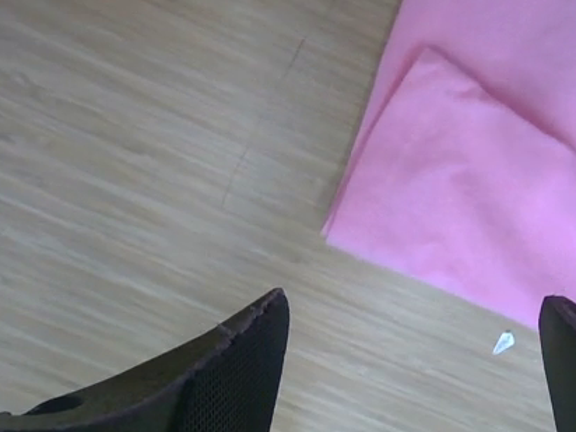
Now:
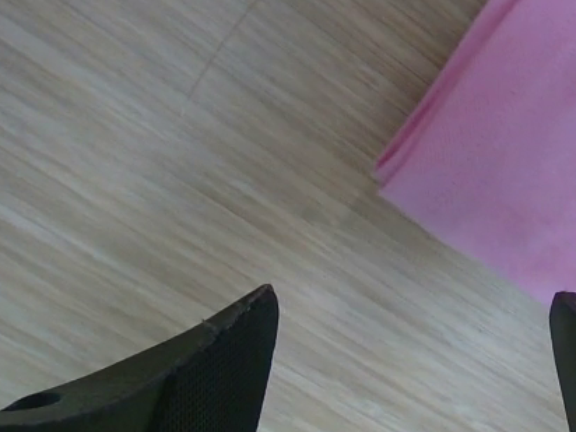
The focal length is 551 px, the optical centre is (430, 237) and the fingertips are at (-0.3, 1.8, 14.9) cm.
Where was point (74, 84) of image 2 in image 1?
[163, 214]
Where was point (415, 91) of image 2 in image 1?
[336, 181]
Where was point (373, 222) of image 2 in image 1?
[331, 257]
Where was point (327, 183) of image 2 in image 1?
[302, 240]
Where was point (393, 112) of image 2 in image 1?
[328, 196]
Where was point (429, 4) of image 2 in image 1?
[332, 136]
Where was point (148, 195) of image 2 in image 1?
[211, 265]
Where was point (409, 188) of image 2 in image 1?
[340, 235]
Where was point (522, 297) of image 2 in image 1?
[431, 286]
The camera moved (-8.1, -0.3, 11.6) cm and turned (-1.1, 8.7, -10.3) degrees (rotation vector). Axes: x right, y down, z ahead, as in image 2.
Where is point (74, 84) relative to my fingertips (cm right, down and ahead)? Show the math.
Match in image 1: (163, 214)
Lens distortion: small
Corrected for the turn = (163, 214) rotated by (1.1, -8.7, 10.3) degrees = (61, 141)
Shift in y = 141 - 84 = 57 px
Pixels from centre = 141 - 237 = -96 px
Depth = (focal length * move down - pixels from centre * move ahead) / shift = (551 * (-0.3) - (-96) * 11.6) / 57 = (-165.3 - (-1113.6)) / 57 = 948.3 / 57 = 16.6 cm
Right of the camera ~ -10.9 cm
Down from the camera ~ -4.7 cm
From the fingertips = (right, down, depth) - fingertips = (-10.9, -4.7, 16.6) - (-0.3, 1.8, 14.9) = (-10.6, -6.5, 1.7) cm
Would closing now pinch that exact spot? no
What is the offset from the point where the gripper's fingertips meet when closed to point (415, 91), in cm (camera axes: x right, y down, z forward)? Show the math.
Match in image 1: (336, 181)
Lens distortion: small
Corrected for the turn = (336, 181) rotated by (1.1, -8.7, 10.3) degrees = (260, 144)
Shift in x = 260 - 415 = -155 px
Pixels from centre = 260 - 430 = -170 px
Depth = (focal length * move right - pixels from centre * move ahead) / shift = (551 * (-8.1) - (-170) * 11.6) / (-155) = (-4463.1 - (-1972)) / (-155) = -2491.1 / (-155) = 16.1 cm
Right of the camera = (x - centre x) * depth / focal length = (415 - 430) * 16.1 / 551 = -0.4 cm
Down from the camera = (y - centre y) * depth / focal length = (91 - 237) * 16.1 / 551 = -4.3 cm
From the fingertips = (right, down, depth) - fingertips = (-0.4, -4.3, 16.1) - (-0.3, 1.8, 14.9) = (-0.1, -6.1, 1.2) cm
Would closing now pinch that exact spot? no
